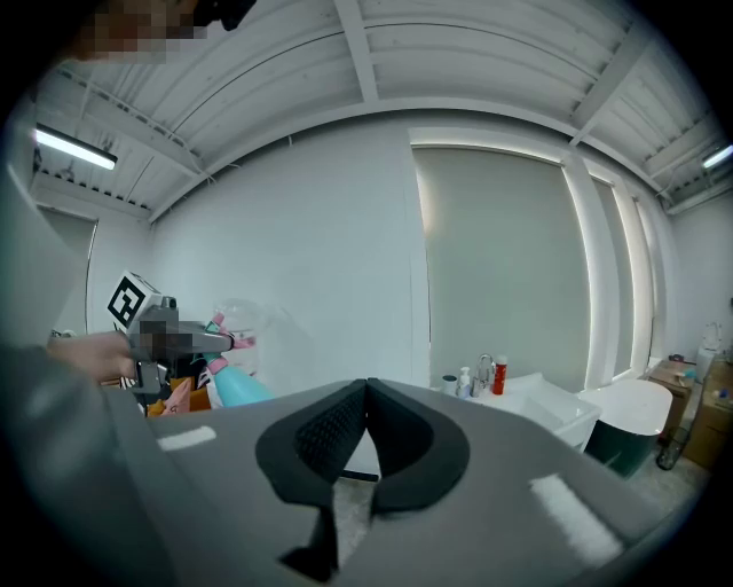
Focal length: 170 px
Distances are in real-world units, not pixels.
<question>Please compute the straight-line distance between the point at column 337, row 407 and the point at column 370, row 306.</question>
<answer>Just about 33.8 in.</answer>
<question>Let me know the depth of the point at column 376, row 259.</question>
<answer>About 37.1 in.</answer>
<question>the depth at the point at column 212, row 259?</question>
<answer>Approximately 46.3 in.</answer>
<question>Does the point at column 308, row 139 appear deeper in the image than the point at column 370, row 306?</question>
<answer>Yes.</answer>
